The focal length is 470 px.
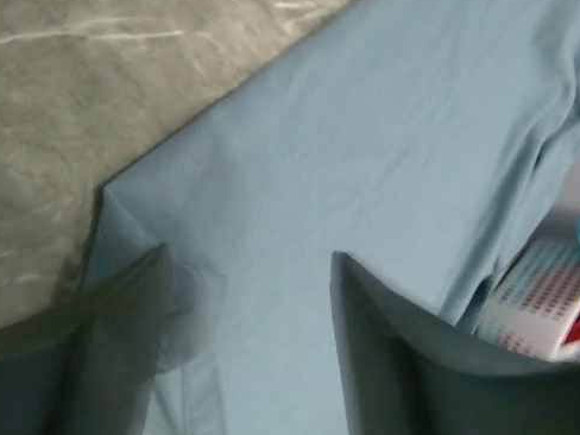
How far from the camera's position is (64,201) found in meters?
0.16

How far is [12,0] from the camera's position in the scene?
125 millimetres

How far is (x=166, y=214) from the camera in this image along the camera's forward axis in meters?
0.19

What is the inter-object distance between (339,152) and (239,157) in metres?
0.08

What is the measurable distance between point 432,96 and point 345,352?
0.25m

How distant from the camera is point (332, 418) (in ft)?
1.34

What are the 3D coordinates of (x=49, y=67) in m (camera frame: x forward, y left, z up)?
(0.138, 0.075, 0.047)

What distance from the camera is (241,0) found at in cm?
18.1

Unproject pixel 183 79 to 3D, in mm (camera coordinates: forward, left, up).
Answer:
(175, 41, 53)

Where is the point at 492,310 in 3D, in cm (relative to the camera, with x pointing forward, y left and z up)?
(65.8, -28.0, -12.9)

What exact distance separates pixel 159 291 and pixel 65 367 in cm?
6.2

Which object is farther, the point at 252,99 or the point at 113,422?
the point at 252,99

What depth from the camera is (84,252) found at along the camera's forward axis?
17.1 cm

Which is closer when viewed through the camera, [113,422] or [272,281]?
[113,422]

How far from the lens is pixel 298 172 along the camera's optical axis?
0.817 feet

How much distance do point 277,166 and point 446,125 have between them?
185mm

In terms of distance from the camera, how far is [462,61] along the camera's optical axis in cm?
34.4

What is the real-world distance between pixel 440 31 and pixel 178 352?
0.25 metres

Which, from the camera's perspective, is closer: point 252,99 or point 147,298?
point 147,298

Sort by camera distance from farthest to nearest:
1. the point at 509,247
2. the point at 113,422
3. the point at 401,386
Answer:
the point at 509,247 → the point at 113,422 → the point at 401,386

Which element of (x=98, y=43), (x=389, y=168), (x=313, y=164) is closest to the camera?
(x=98, y=43)

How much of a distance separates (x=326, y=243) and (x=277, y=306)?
5.0 cm

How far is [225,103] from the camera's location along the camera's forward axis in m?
0.19
